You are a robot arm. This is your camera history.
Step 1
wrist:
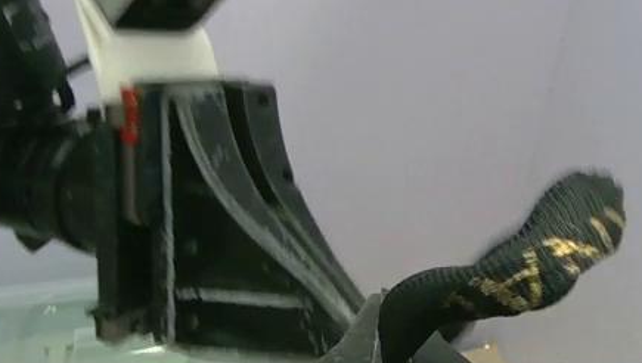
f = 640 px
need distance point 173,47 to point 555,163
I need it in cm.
61.6 centimeters
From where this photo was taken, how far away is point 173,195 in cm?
23.8 centimeters
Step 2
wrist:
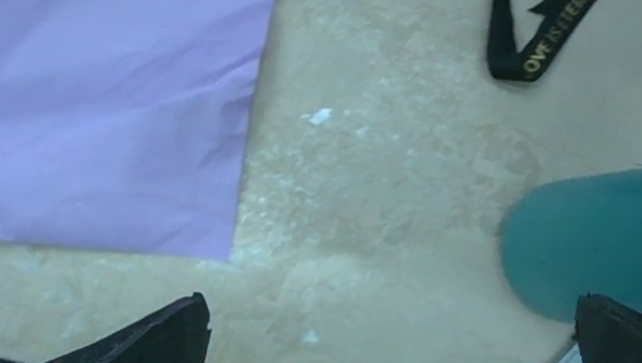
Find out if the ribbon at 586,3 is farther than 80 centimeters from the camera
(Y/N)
N
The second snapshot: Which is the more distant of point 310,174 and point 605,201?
point 310,174
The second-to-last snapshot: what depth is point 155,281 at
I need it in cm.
24.8 centimeters
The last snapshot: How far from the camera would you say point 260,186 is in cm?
44.6 centimeters
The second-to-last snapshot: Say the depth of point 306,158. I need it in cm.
72.5 centimeters
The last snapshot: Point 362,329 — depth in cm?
44.1 centimeters
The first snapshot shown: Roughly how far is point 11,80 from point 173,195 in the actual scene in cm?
9.1 centimeters
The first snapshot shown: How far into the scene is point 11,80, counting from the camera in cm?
27.1 centimeters
